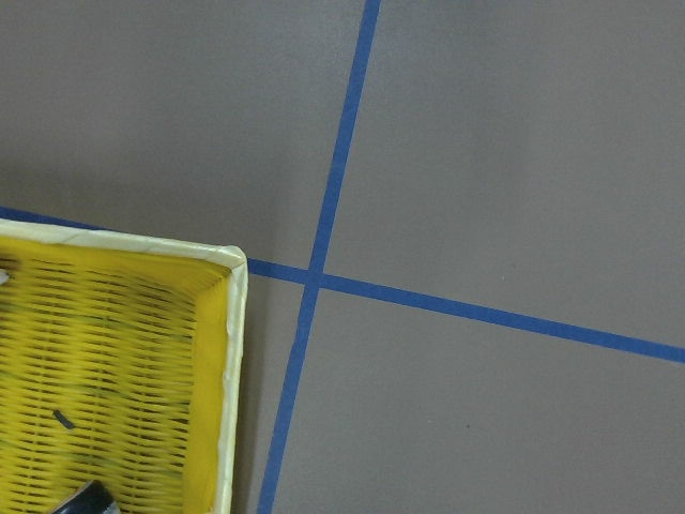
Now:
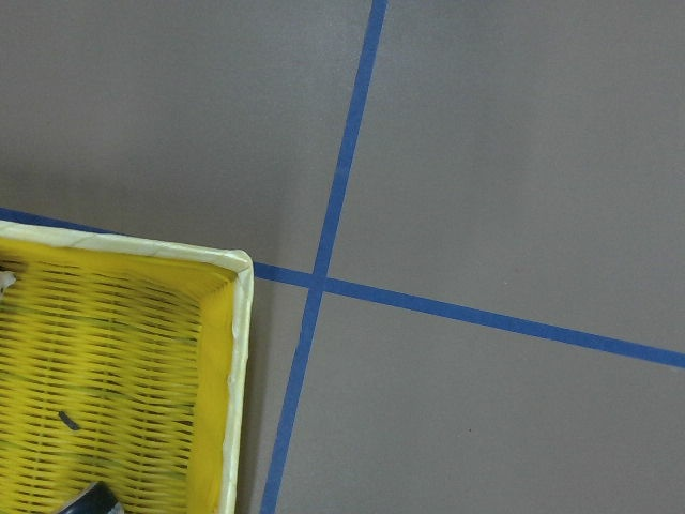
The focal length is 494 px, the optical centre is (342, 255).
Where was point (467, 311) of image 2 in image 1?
[464, 306]
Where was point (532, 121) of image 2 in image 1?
[530, 114]
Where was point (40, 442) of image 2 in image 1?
[35, 441]
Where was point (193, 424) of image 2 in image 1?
[188, 422]
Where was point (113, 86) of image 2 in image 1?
[106, 81]
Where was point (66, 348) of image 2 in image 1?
[60, 346]
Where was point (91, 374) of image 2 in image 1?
[86, 372]
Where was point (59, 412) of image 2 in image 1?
[54, 411]
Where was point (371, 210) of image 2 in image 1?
[368, 205]
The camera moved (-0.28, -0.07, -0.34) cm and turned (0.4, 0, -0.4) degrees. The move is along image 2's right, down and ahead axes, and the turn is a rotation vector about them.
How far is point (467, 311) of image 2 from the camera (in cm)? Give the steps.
Same point in image 1: (464, 306)
Lens distortion: small
Without the rotation = (464, 306) rotated by (-0.4, 0, 0.4) degrees = (464, 310)
Parallax in x = 464 - 467 = -3 px, too small to triangulate
Estimated depth ~ 34.4 cm
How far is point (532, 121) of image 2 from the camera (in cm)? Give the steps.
Same point in image 1: (530, 114)
Lens distortion: small
Without the rotation = (530, 114) rotated by (-0.4, 0, 0.4) degrees = (531, 119)
Parallax in y = 119 - 121 = -2 px, too small to triangulate
Estimated depth ~ 34.8 cm
